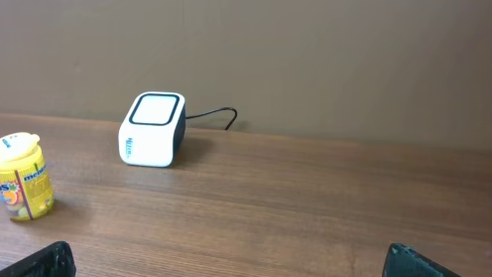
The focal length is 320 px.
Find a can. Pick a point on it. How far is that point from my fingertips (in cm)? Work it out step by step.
Where the fingertips would meet: pixel (228, 258), depth ≈ 9.5 cm
Can: pixel (15, 159), depth ≈ 36.2 cm
Ahead = object depth − fingertip depth = 36.2 − 9.5 = 26.7 cm
Right of the fingertips ≈ -24.2 cm
Down from the fingertips ≈ -1.3 cm
Straight-line distance = √(ahead² + right² + down²) = √(26.7² + (-24.2)² + (-1.3)²) = 36.1 cm
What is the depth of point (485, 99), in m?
0.55
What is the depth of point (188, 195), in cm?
45.3
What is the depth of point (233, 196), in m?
0.45
